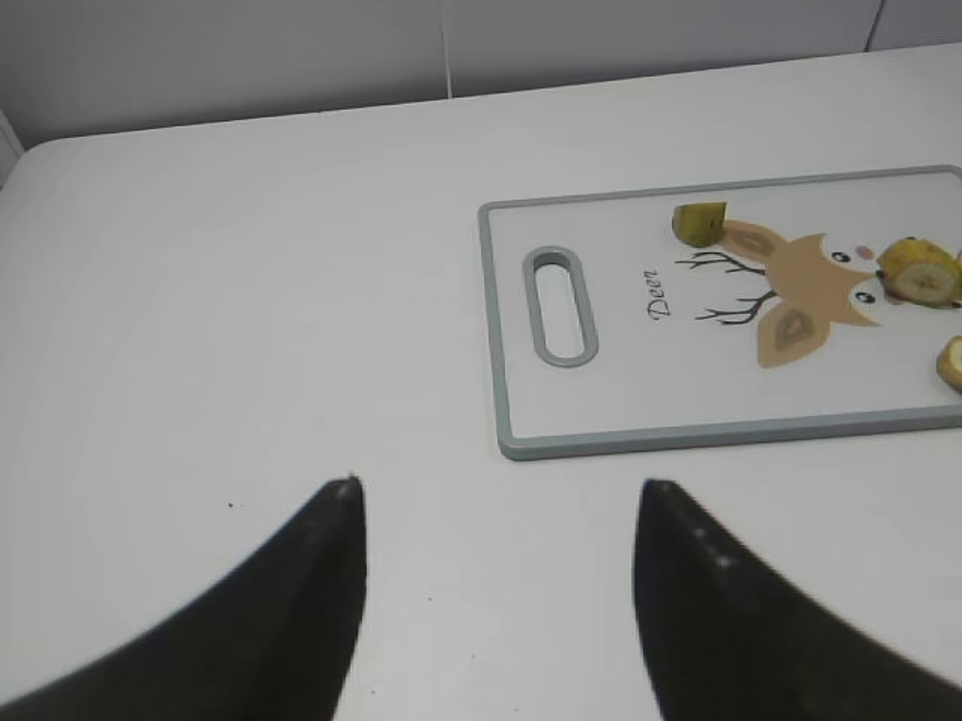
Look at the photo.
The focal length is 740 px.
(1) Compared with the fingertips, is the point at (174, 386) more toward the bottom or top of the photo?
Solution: top
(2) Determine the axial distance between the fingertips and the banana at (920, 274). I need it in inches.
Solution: 13in
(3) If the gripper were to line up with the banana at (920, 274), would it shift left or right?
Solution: right
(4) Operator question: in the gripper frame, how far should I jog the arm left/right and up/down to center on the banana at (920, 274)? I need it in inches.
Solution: 10in right; 2in down
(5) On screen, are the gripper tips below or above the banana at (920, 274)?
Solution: below
